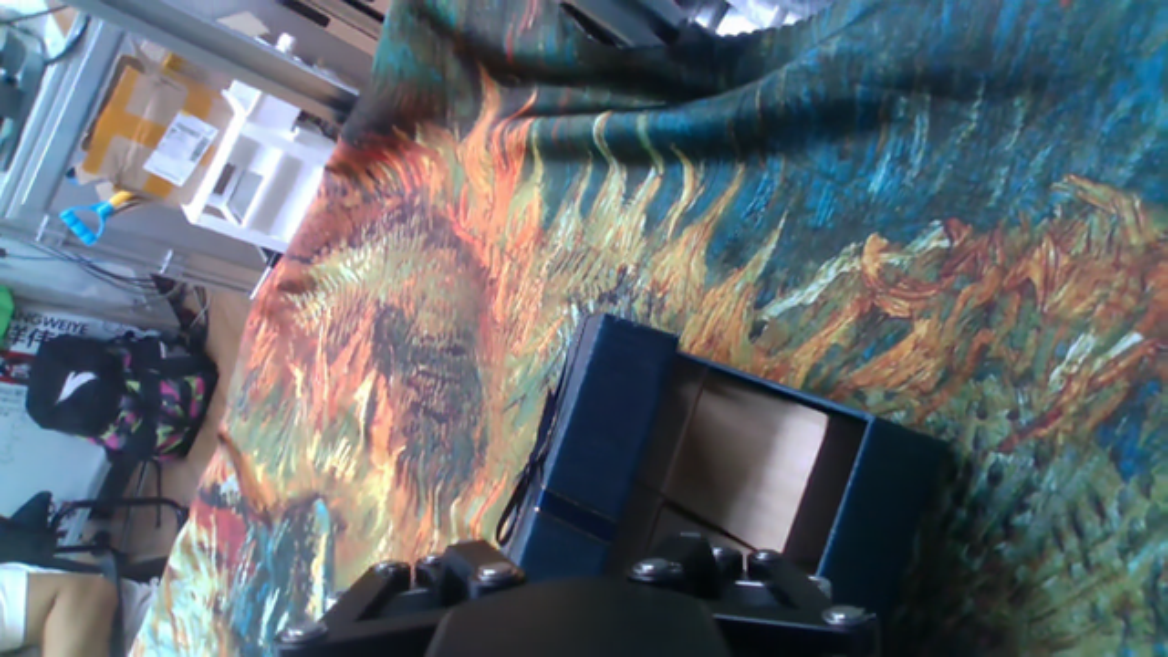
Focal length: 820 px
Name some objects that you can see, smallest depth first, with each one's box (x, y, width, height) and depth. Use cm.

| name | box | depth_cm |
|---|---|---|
| dark blue box | [507, 316, 440, 299] | 31.2 |
| cardboard box | [78, 57, 157, 149] | 149.0 |
| white plastic box | [182, 82, 154, 170] | 161.2 |
| colorful backpack | [26, 334, 191, 126] | 260.2 |

